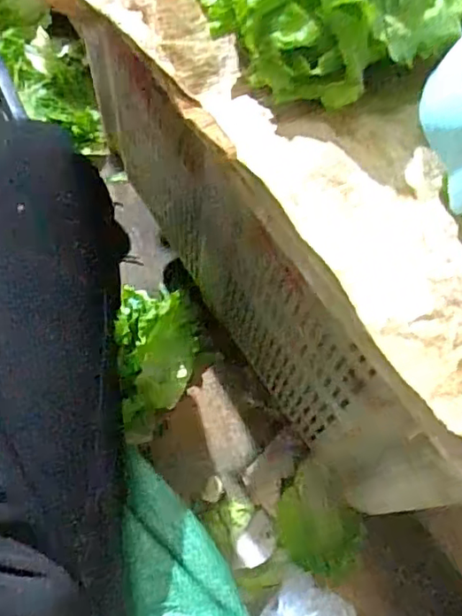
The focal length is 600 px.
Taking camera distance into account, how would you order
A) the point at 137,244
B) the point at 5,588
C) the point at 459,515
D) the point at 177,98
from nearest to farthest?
the point at 5,588 → the point at 177,98 → the point at 459,515 → the point at 137,244

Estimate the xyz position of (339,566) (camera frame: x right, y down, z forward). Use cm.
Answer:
(13.7, 33.1, 77.3)

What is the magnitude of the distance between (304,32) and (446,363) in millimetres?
203

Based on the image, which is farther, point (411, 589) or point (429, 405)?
point (411, 589)

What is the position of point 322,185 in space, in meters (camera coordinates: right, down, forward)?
(0.053, -0.072, 0.357)

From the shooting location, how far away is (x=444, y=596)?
72.8 cm

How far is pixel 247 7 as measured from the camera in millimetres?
346

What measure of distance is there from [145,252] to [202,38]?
53.0 centimetres

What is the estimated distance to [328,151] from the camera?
14.51 inches

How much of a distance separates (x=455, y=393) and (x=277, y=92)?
205mm

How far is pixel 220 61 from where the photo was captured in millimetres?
427

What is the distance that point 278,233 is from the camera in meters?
0.39

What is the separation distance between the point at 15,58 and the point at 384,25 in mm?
810

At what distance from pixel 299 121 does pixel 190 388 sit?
52.5 centimetres

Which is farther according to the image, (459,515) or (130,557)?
(459,515)

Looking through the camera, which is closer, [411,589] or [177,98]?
[177,98]

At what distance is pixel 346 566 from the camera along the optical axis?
2.533ft

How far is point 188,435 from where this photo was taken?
2.727 ft

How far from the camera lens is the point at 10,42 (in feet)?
3.26

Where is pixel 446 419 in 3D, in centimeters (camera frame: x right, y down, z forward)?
(11.2, 5.9, 32.1)

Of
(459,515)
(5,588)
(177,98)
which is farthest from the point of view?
(459,515)

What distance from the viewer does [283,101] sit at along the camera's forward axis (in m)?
0.38

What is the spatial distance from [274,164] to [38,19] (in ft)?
2.97
